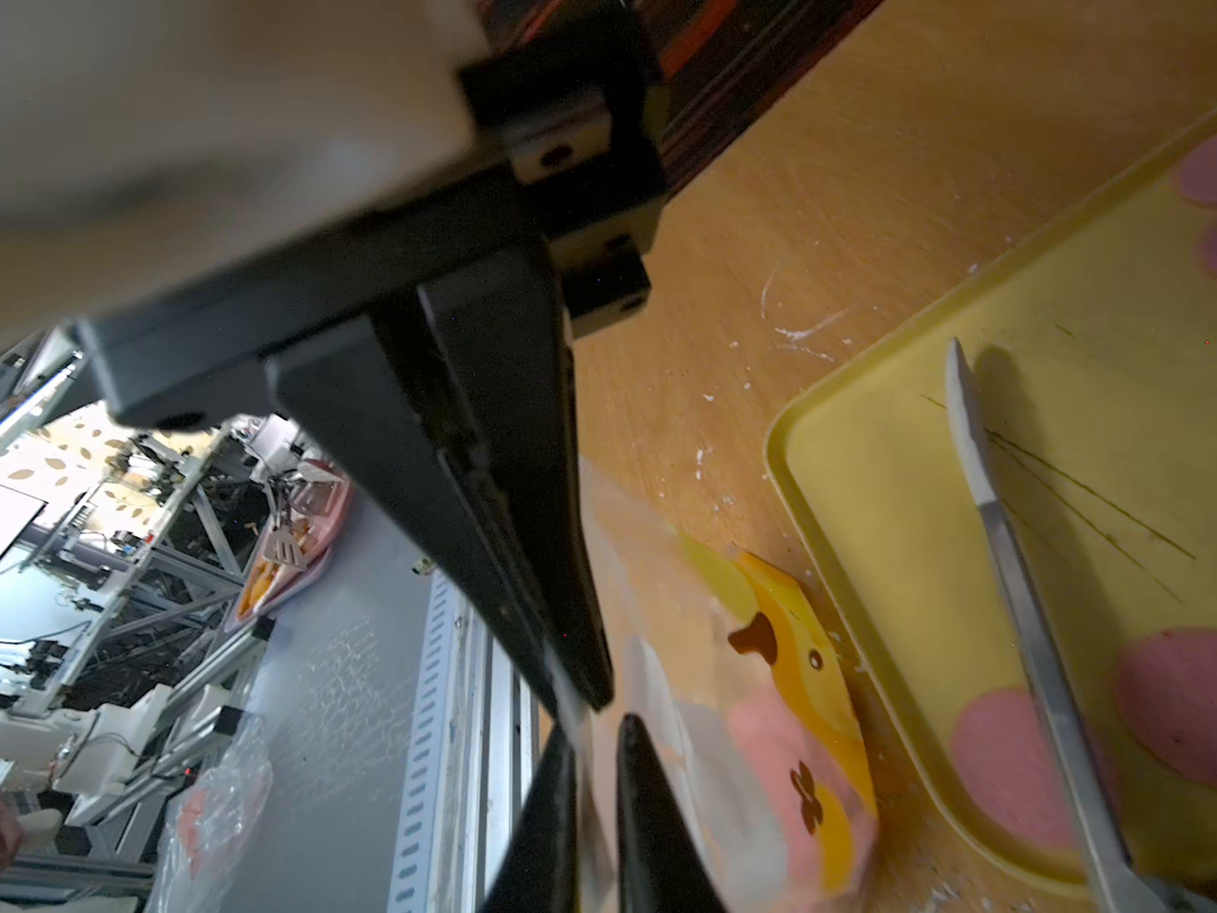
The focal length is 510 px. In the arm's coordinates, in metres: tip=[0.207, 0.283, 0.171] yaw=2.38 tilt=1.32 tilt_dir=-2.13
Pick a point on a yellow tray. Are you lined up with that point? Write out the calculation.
Yellow tray: pixel (1139, 366)
Spot straight below the gripper: (870, 871)
Gap right in the image ≈ 0.162 m
Gap up in the image ≈ 0.140 m
Image right, in the arm's axes = (cos(yaw), sin(yaw)) = (cos(2.38), sin(2.38)) = (-0.724, 0.690)
Image up, in the arm's axes = (-sin(yaw), cos(yaw)) = (-0.690, -0.724)
Move = gap right · image right + gap up · image up = 0.162 · (-0.724, 0.690) + 0.140 · (-0.690, -0.724) = (-0.214, 0.010) m
Target = tip + move = (0.207, 0.283) + (-0.214, 0.010) = (-0.007, 0.293) m
Length of the move = √((-0.214)² + 0.010²) = 0.214 m
Lined up (within 0.02 m)? 0.214 ≥ 0.02, so no
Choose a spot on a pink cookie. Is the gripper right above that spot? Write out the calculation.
Pink cookie: pixel (1002, 755)
Spot straight below the gripper: (870, 871)
Gap right in the image ≈ 0.055 m
Gap up in the image ≈ 0.025 m
Image right, in the arm's axes = (cos(yaw), sin(yaw)) = (cos(2.38), sin(2.38)) = (-0.724, 0.690)
Image up, in the arm's axes = (-sin(yaw), cos(yaw)) = (-0.690, -0.724)
Move = gap right · image right + gap up · image up = 0.055 · (-0.724, 0.690) + 0.025 · (-0.690, -0.724) = (-0.057, 0.020) m
Target = tip + move = (0.207, 0.283) + (-0.057, 0.020) = (0.150, 0.303) m
Length of the move = √((-0.057)² + 0.020²) = 0.060 m
Lined up (within 0.02 m)? 0.060 ≥ 0.02, so no
